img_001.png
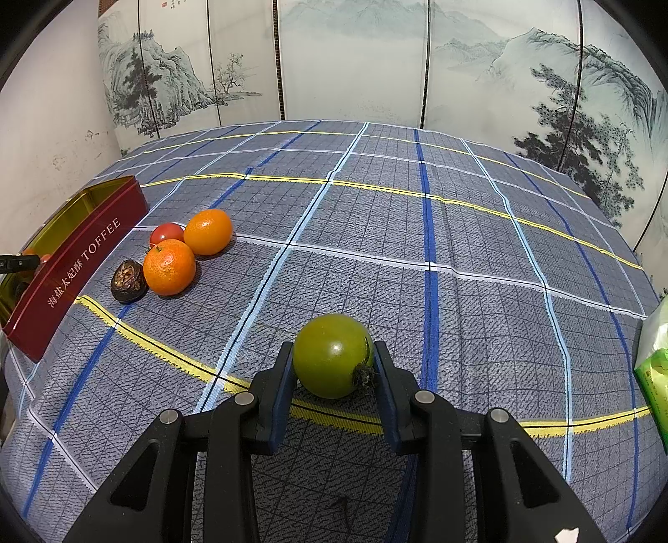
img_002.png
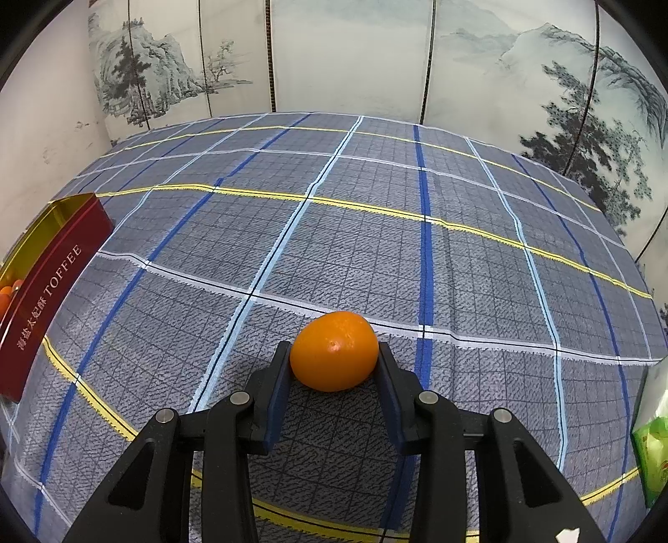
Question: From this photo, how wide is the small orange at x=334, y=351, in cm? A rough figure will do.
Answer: 4

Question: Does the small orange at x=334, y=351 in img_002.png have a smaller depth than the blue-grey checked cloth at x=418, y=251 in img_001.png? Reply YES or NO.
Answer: YES

